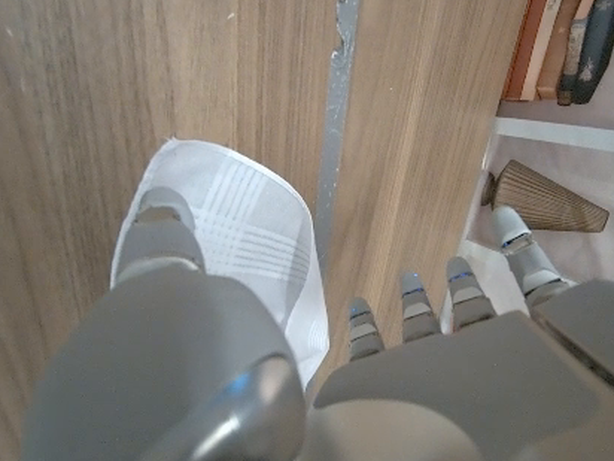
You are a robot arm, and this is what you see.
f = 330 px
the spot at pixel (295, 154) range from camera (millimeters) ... 224
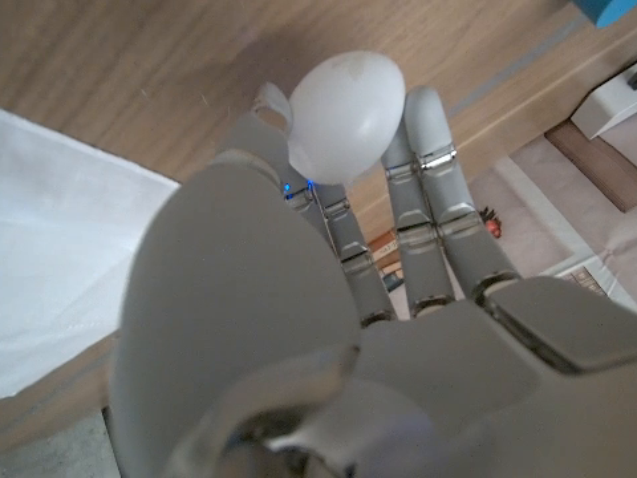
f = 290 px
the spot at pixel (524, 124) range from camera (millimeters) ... 408
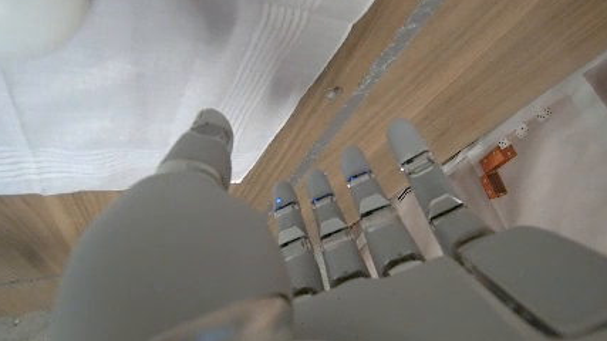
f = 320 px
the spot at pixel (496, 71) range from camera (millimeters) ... 348
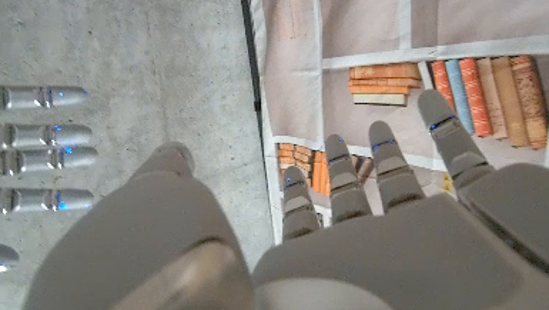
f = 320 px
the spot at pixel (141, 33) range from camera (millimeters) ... 683
